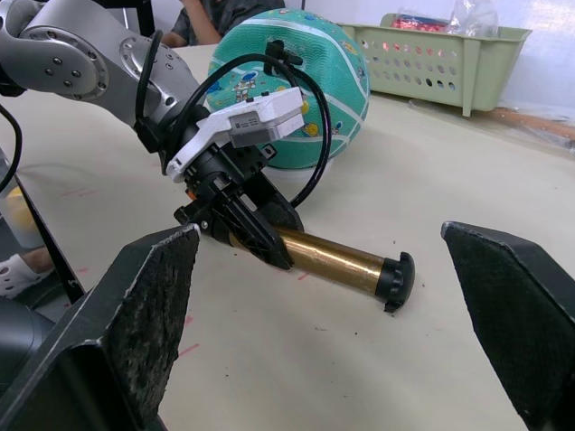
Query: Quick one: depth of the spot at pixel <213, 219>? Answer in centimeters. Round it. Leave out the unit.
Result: 28
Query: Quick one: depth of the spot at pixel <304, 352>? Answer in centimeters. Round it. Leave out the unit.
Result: 23
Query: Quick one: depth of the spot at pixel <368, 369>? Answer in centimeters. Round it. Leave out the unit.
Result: 22
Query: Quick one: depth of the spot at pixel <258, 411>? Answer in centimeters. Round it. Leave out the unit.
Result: 19
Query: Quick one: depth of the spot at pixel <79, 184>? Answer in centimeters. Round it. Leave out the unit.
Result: 36
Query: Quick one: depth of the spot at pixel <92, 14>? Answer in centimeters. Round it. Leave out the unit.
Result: 24
